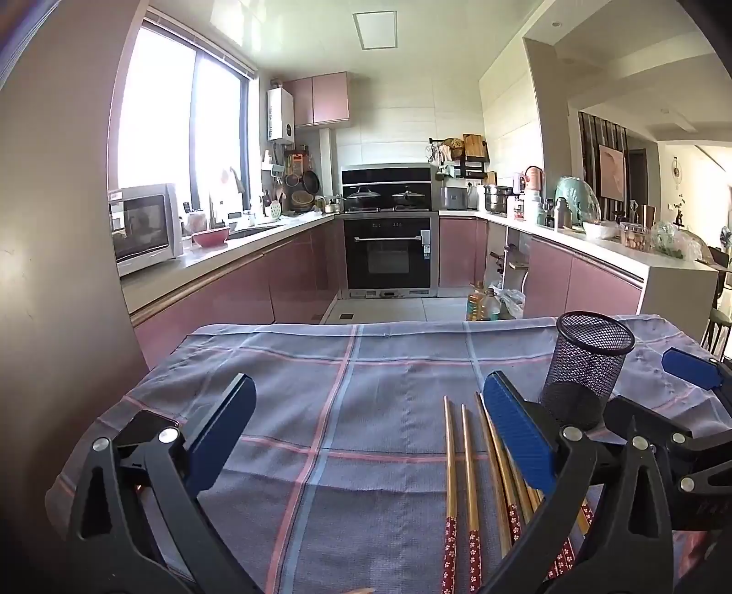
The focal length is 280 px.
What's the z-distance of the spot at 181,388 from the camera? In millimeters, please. 278 mm
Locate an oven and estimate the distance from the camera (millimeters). 389,251, 2413 mm
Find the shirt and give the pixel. not in this picture
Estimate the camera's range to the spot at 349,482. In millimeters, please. 186 mm
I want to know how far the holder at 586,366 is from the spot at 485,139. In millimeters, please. 3005 mm
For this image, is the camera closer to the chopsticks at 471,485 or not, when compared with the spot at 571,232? yes
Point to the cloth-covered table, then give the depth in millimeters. 320,366, 348 mm
